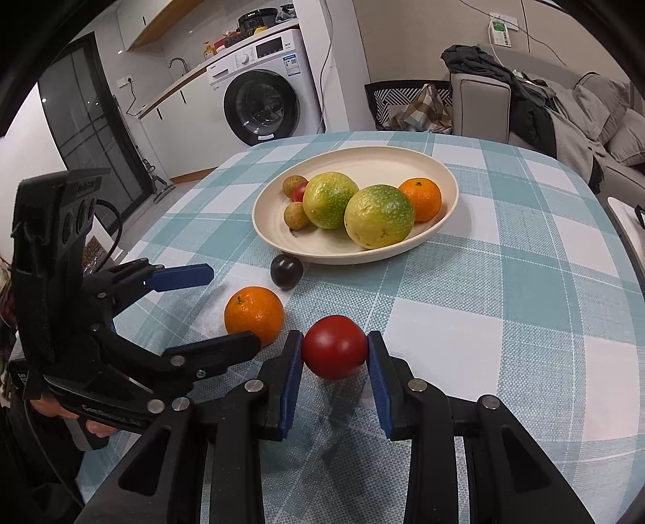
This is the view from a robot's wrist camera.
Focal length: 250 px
<question>With +z pointing forward from the camera, does the red tomato near <334, 344> have the lesser z coordinate compared with the yellow-green fruit near <296, 219>?</question>
<answer>Yes.</answer>
<question>Of the statements the yellow-green fruit near <296, 219> is nearer or the red tomato near <334, 344> is nearer, regarding closeness to the lens, which one is an error?</question>
<answer>The yellow-green fruit is nearer.</answer>
